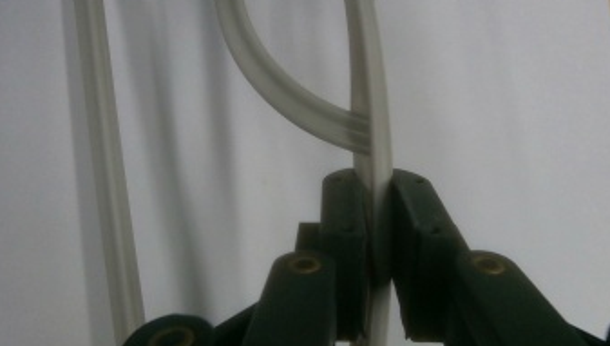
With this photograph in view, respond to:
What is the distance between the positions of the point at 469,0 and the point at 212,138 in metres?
0.193

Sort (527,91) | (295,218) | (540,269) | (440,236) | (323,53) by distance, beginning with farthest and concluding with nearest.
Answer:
(527,91) > (540,269) > (323,53) > (295,218) > (440,236)

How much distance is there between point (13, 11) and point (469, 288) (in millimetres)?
195

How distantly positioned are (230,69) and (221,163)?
46mm

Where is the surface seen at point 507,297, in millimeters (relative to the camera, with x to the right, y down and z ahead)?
(30, 18, 55)

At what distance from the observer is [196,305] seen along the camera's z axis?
168mm

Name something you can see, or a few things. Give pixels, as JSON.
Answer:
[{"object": "hanger", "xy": [373, 95]}]

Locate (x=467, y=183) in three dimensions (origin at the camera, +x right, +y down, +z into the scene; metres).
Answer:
(0.097, 0.006, 0.227)

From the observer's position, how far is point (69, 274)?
0.156m

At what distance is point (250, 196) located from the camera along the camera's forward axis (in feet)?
0.603

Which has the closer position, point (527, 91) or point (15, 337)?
point (15, 337)

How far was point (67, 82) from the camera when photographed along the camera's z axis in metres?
0.168

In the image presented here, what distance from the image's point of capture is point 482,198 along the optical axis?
0.228m

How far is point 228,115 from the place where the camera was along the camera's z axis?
18.7cm

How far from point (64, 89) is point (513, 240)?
0.806 feet

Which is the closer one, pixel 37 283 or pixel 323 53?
pixel 37 283

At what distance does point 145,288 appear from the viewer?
0.163 metres

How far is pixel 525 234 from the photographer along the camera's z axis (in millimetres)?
235
